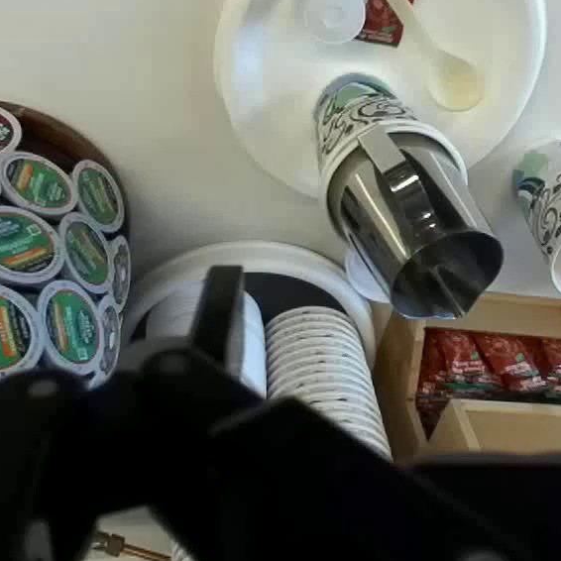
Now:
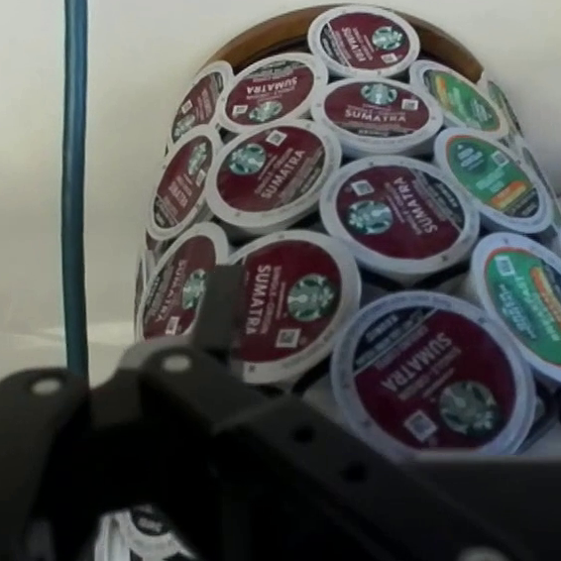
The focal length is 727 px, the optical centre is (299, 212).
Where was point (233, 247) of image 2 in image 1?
out of view
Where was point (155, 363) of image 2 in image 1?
on the gripper
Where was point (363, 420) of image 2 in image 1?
out of view
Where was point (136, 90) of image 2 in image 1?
out of view
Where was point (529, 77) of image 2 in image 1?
[141, 165]
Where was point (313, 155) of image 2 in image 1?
out of view
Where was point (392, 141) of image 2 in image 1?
out of view
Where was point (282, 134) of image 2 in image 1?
out of view
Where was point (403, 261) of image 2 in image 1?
out of view
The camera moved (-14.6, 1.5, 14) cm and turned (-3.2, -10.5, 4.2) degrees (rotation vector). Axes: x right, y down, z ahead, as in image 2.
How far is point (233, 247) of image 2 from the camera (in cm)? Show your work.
In image 1: out of view, so can't triangulate
Depth ≈ 24.4 cm
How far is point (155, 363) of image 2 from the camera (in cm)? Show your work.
In image 1: it moves with the camera, so can't triangulate
Depth ≈ 11.4 cm
